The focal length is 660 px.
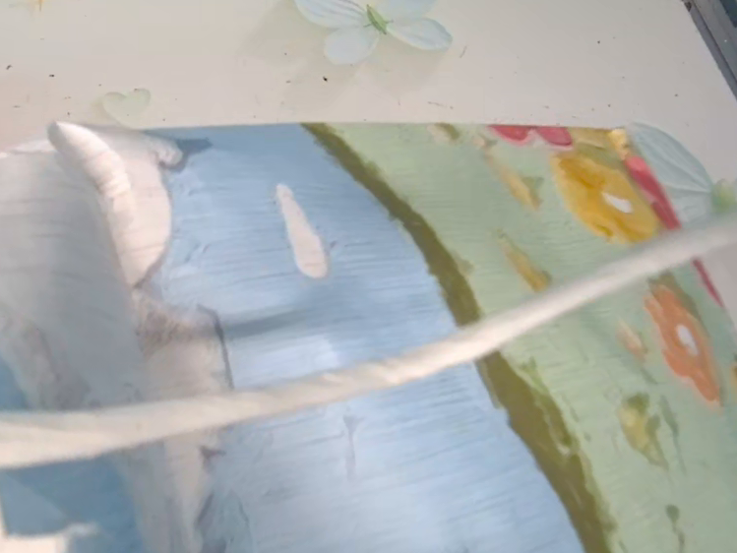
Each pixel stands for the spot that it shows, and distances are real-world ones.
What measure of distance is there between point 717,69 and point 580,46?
8.5 cm

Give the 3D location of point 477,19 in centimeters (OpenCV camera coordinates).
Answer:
(6.8, -16.8, 53.5)

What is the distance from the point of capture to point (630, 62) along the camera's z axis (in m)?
0.530

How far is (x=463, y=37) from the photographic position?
52.3 centimetres

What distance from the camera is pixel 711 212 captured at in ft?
1.533

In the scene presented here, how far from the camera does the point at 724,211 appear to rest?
0.460 m

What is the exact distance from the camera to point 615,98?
50.9 centimetres

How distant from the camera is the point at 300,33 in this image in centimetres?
50.4

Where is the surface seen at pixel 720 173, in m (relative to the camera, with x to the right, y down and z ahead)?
(0.200, -0.054, 0.487)

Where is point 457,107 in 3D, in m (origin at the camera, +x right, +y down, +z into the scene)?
(0.051, -0.101, 0.486)

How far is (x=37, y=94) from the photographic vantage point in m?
0.440

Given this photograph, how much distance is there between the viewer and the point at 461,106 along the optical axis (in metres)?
0.487

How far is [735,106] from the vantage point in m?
0.520
